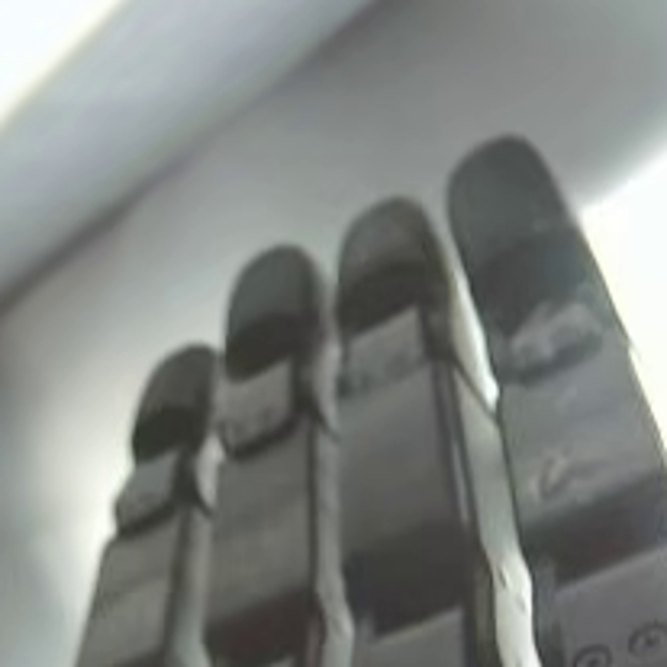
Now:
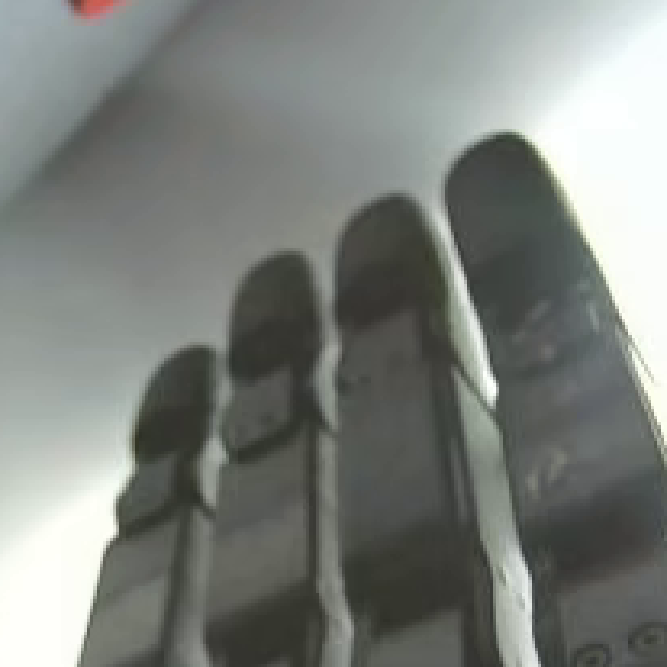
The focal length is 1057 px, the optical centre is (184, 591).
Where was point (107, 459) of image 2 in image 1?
hidden
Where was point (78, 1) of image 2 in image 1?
out of view
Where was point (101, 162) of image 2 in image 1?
[374, 43]
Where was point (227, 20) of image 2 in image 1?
out of view
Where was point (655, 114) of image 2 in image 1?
out of view
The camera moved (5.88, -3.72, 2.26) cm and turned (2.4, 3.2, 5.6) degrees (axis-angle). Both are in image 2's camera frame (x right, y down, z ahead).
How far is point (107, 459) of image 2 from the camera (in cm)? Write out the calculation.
In image 1: hidden, so can't triangulate
Estimated depth ≈ 43.3 cm
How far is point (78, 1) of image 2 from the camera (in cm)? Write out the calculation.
In image 1: out of view, so can't triangulate
Estimated depth ≈ 26.0 cm
